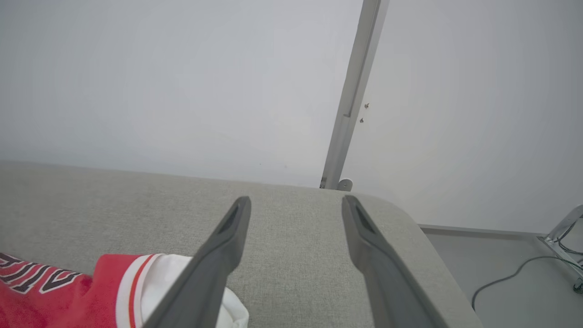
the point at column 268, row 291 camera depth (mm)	238
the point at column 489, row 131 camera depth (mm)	660
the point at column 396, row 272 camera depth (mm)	67
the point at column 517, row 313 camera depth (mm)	671
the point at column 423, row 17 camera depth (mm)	499
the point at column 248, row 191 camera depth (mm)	384
